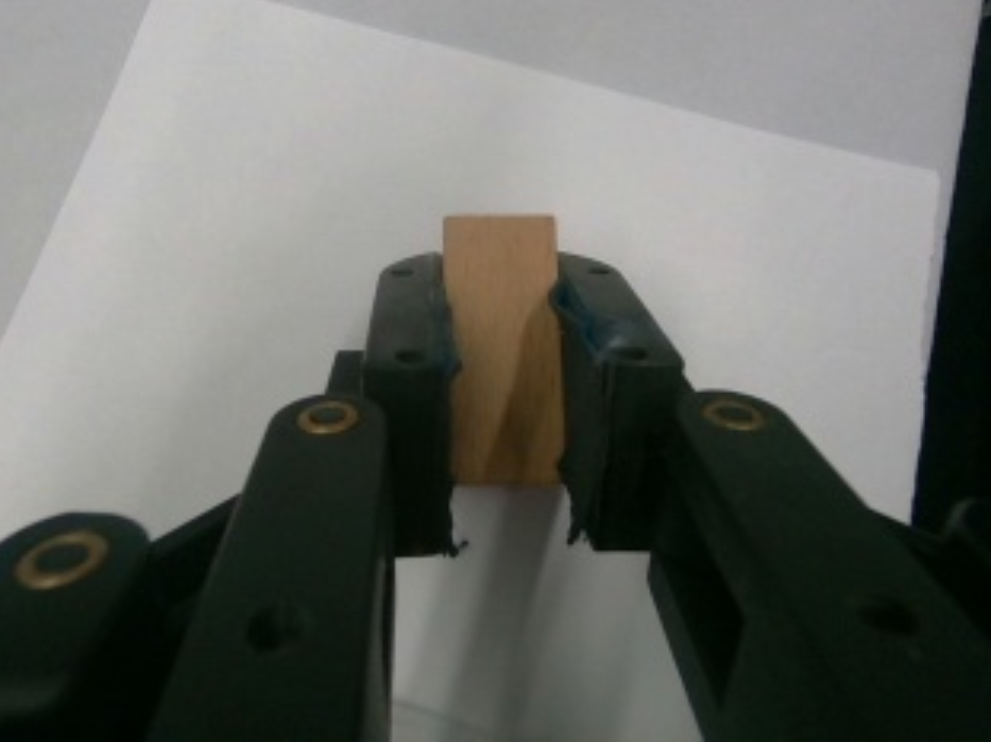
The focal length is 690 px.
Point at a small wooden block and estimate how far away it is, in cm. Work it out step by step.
Position in the image: (505, 348)
Edges: (499, 213), (508, 481)
Size in the image = √((508 - 499)² + (481 - 213)²) = 268 px
True size ≈ 3.8 cm
Distance from the camera = focal length × true size / size in the image = 690 × 3.8 / 268 = 9.8 cm
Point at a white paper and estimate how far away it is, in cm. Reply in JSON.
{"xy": [262, 249], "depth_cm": 11.7}
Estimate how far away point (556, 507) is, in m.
0.107
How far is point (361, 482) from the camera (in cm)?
6.7
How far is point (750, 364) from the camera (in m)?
0.113
